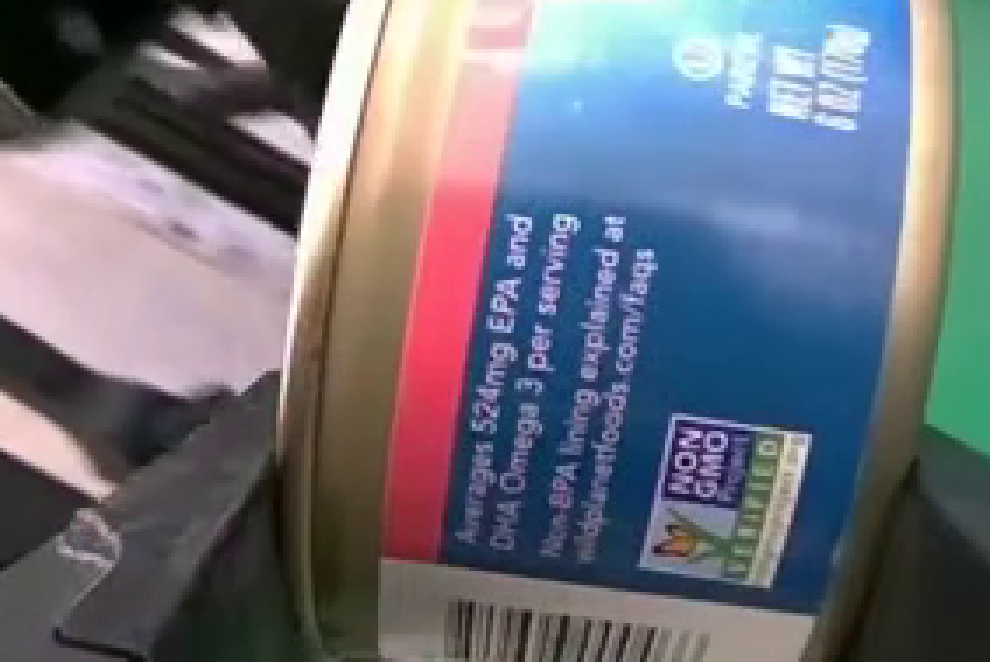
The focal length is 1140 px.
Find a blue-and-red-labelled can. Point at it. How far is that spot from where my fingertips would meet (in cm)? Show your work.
Where the fingertips would meet: at (566, 429), depth ≈ 10.9 cm
Blue-and-red-labelled can: at (620, 299), depth ≈ 7.6 cm
Forward = object depth - fingertip depth = 7.6 - 10.9 = -3.3 cm
Right of the fingertips ≈ 0.0 cm
Down from the fingertips ≈ -1.4 cm
Distance = √(forward² + right² + down²) = √((-3.3)² + 0.0² + (-1.4)²) = 3.6 cm
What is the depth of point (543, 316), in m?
0.08
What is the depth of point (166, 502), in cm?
7.6
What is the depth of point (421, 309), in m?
0.08
